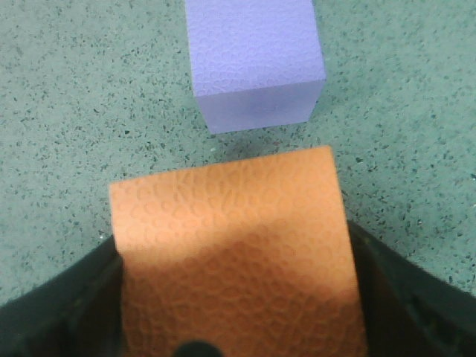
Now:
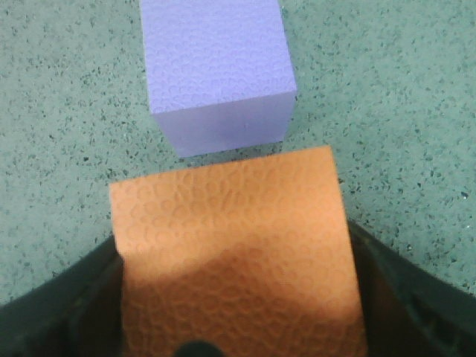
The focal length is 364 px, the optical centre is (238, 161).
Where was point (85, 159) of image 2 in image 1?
[127, 132]
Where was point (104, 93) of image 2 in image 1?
[143, 72]
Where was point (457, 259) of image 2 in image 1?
[462, 233]
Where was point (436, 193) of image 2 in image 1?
[448, 174]
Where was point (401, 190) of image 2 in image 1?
[415, 170]
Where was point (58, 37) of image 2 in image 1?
[99, 17]
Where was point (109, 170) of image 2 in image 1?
[148, 143]
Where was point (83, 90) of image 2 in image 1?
[124, 68]
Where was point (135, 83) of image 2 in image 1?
[171, 63]
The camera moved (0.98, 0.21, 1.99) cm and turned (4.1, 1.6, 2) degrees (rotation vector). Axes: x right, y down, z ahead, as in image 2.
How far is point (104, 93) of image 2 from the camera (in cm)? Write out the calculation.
Same point in image 1: (143, 72)
Lens distortion: small
With the camera's turn undone = (143, 72) rotated by (-4.1, -1.6, -2) degrees = (131, 102)
Parallax in x = 131 - 104 = 27 px
Pixels from centre = 131 - 238 = -107 px
Depth = (focal length * move right - pixels from centre * move ahead) / parallax = (364 * 0.98 - (-107) * 1.99) / 27 = (356.72 - (-212.93)) / 27 = 569.65 / 27 = 21.1 cm
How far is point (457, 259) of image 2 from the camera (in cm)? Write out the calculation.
Same point in image 1: (462, 233)
Lens distortion: small
With the camera's turn undone = (462, 233) rotated by (-4.1, -1.6, -2) degrees = (454, 251)
Parallax in y = 251 - 259 = -8 px, too small to triangulate
Depth ≈ 18.4 cm
